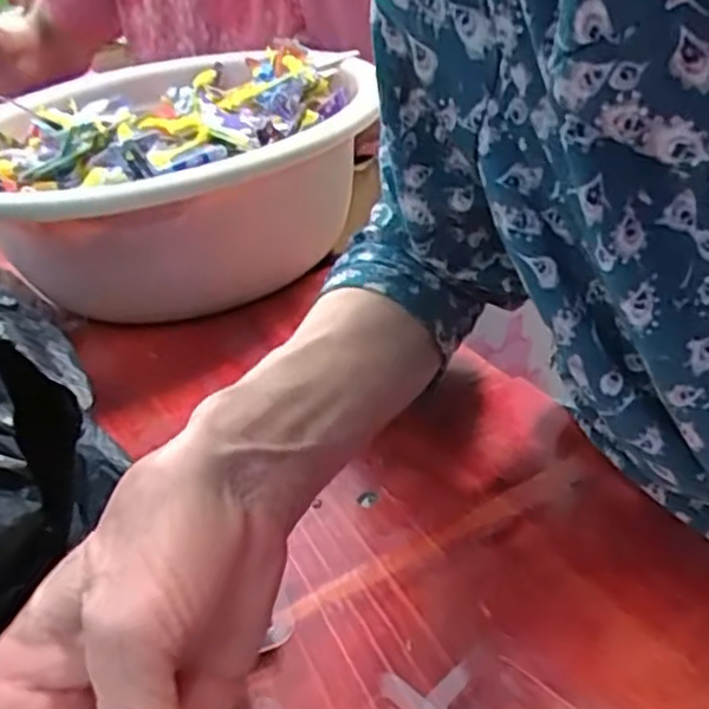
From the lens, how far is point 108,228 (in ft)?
1.564

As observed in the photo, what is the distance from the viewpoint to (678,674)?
0.823 feet

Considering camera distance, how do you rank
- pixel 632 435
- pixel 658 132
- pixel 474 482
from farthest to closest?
pixel 474 482, pixel 632 435, pixel 658 132

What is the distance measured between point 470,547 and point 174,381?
236 mm

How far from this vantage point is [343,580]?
31.3cm

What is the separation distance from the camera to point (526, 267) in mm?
261

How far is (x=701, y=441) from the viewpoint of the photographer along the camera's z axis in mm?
236

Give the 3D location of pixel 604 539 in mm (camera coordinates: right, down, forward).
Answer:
(111, 82, 314)

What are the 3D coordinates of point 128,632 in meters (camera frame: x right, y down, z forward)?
(-0.057, 0.070, 0.185)

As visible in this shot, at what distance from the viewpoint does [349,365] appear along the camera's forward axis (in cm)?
29.9

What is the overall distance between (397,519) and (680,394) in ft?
0.501

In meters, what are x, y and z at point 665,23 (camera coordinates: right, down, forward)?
(0.069, -0.073, 0.166)

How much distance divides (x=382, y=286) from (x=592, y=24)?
175mm

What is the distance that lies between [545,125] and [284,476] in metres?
0.137

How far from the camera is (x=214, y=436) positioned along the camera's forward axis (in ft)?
0.730

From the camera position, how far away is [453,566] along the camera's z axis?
31.1 centimetres

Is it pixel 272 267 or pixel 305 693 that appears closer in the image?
pixel 305 693

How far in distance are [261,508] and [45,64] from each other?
954 mm

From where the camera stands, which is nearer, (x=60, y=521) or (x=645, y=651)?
(x=645, y=651)

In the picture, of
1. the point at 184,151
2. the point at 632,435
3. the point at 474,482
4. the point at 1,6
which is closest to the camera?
the point at 632,435

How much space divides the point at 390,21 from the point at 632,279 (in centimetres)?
11.8

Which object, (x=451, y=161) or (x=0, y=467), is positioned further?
(x=451, y=161)

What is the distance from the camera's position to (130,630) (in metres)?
0.185
